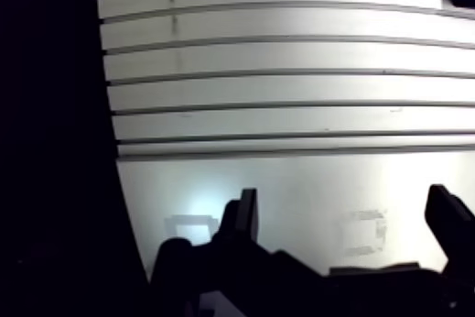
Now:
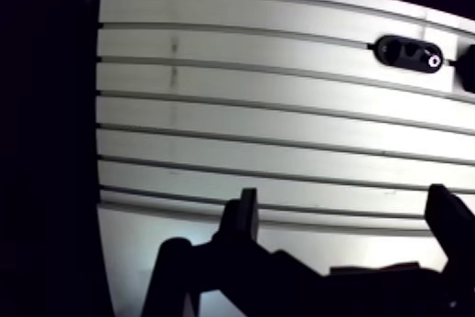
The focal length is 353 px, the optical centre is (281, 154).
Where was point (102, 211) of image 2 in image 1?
[121, 165]
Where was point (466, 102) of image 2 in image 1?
[458, 17]
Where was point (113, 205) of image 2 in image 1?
[131, 158]
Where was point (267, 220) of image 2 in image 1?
[280, 149]
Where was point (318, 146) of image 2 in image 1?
[320, 71]
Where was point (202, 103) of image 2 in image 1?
[205, 44]
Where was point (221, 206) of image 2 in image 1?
[235, 141]
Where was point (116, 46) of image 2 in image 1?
[116, 6]
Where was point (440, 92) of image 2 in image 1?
[431, 9]
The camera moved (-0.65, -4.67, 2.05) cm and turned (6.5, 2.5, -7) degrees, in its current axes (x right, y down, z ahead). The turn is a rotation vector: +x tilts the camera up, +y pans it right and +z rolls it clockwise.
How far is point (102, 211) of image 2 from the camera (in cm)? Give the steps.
Match in image 1: (121, 165)
Lens distortion: too large to triangulate
Depth ~ 50.4 cm
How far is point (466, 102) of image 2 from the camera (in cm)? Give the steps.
Match in image 1: (458, 17)
Lens distortion: too large to triangulate
Depth ~ 49.0 cm
